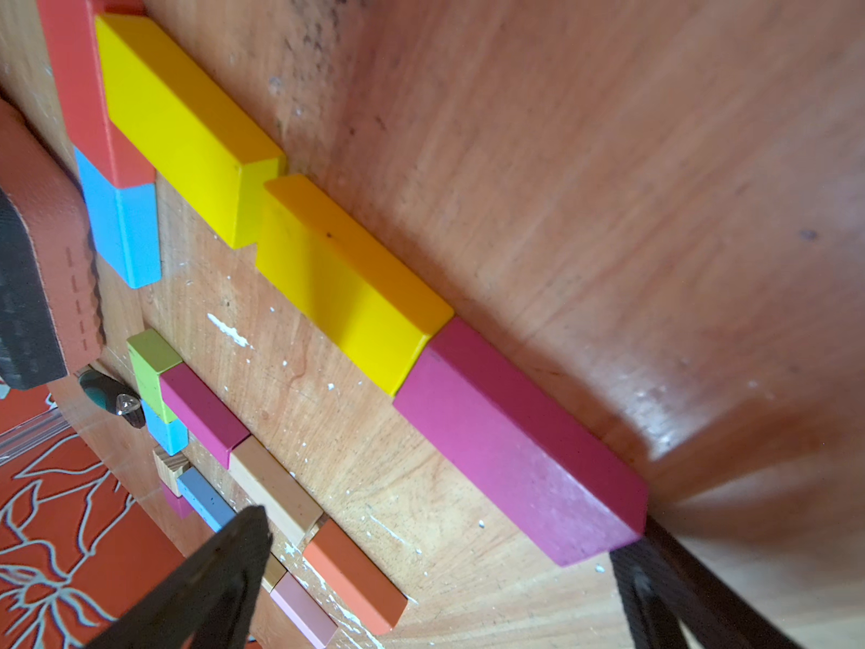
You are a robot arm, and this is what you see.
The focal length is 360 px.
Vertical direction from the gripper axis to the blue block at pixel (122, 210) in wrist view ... Up.
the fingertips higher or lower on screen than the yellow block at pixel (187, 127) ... Lower.
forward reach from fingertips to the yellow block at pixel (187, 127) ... 4.8 centimetres.
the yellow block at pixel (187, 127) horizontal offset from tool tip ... 7.1 centimetres to the left.
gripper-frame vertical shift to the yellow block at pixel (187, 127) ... 8.7 centimetres up.
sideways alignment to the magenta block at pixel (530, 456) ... 2.0 centimetres to the right.
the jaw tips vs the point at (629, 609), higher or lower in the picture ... Higher.
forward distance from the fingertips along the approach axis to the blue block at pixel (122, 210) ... 8.6 centimetres.
